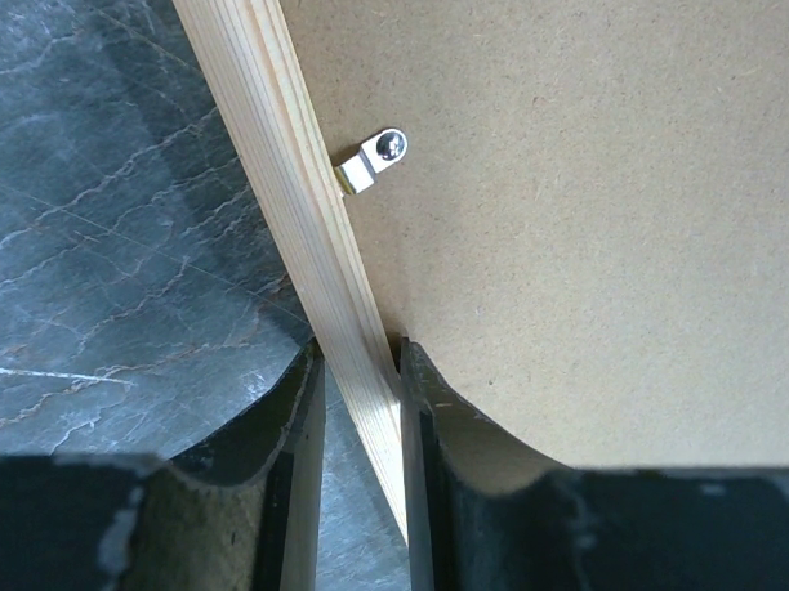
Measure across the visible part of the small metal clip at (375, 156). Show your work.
Physical span ≈ 1.8 cm
Endpoints: (341, 187), (402, 132)
Span in pixels = √((402 − 341)² + (187 − 132)²) = 82 px
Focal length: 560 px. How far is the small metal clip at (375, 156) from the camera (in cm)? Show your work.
Distance from the camera = focal length × physical span / span in pixels = 560 × 1.8 / 82 = 12.3 cm
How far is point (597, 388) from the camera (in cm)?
21.4
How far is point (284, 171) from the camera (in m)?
0.12
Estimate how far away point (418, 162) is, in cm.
13.1
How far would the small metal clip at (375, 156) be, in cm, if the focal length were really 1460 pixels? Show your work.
Distance from the camera = focal length × physical span / span in pixels = 1460 × 1.8 / 82 = 32.0 cm
